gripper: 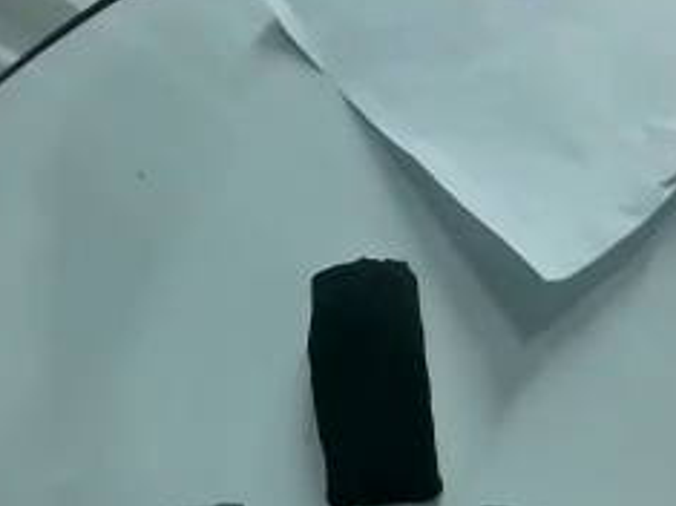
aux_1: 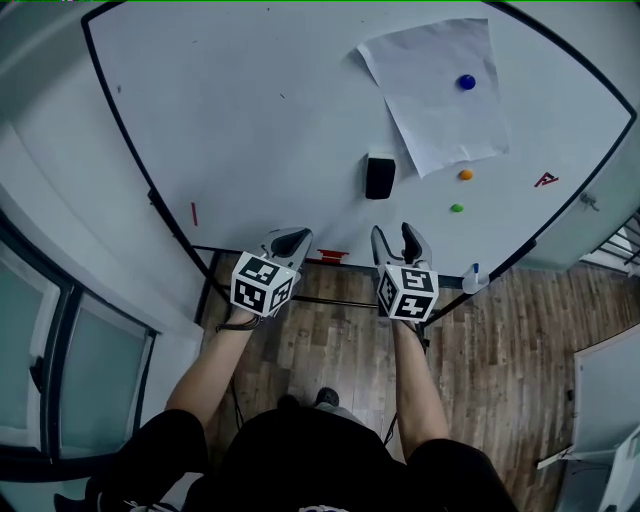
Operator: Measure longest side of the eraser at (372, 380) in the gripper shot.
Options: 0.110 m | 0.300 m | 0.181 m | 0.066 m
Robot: 0.110 m
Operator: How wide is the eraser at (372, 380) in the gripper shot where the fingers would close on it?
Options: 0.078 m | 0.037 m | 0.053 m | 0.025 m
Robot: 0.053 m
